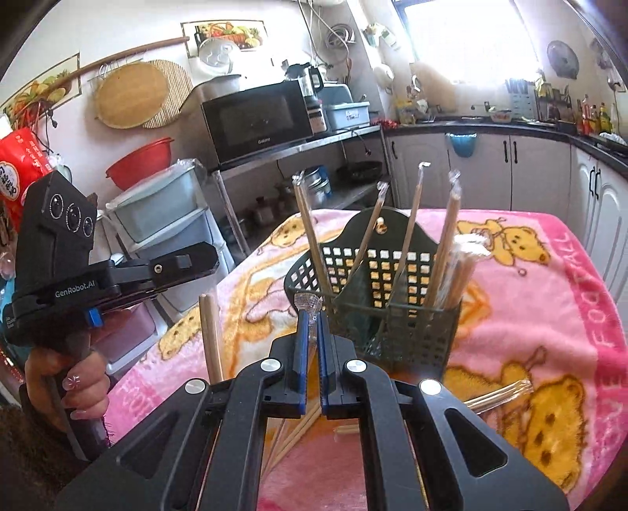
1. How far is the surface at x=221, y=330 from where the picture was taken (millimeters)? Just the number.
389
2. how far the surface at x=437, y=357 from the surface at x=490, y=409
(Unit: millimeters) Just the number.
89
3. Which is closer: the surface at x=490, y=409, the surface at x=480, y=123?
surface at x=490, y=409
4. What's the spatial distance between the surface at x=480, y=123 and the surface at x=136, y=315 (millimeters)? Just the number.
1959
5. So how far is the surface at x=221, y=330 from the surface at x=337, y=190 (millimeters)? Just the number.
1181
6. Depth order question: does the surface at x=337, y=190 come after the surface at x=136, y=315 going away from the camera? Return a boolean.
True
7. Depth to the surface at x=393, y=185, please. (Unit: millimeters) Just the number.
1569
